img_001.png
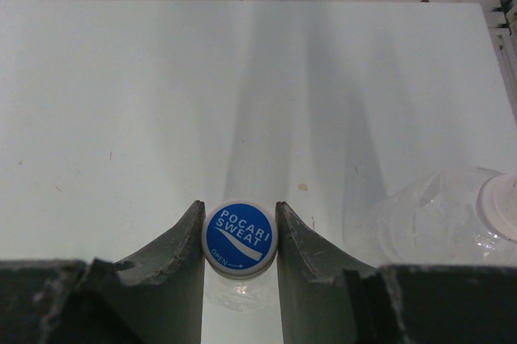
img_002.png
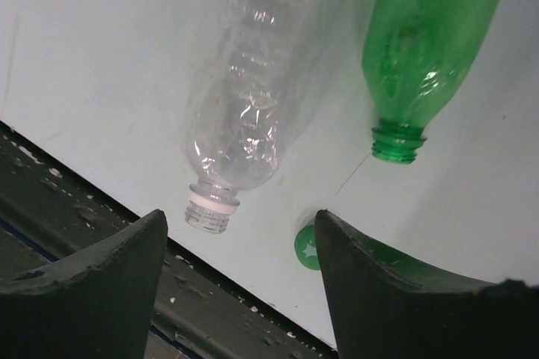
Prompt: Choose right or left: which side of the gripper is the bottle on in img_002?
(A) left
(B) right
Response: (B)

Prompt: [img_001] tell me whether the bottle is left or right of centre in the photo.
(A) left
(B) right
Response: (B)

